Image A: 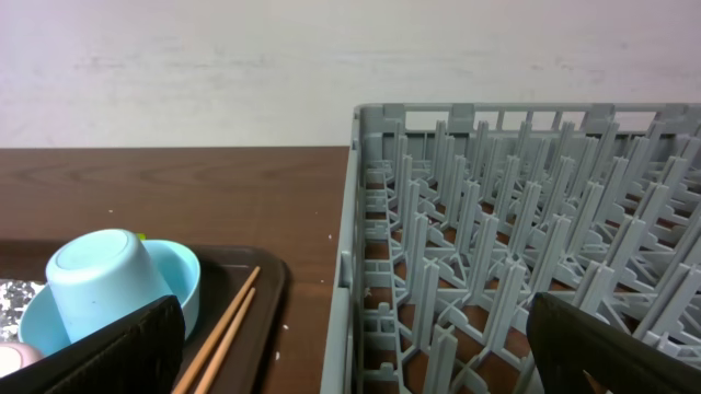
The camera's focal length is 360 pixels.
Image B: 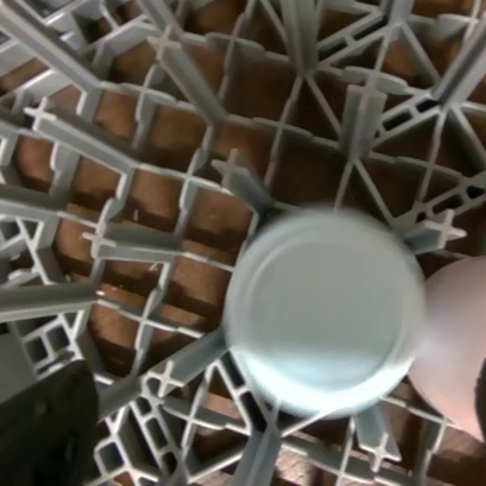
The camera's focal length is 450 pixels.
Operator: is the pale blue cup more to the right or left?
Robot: right
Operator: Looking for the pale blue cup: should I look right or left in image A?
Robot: left
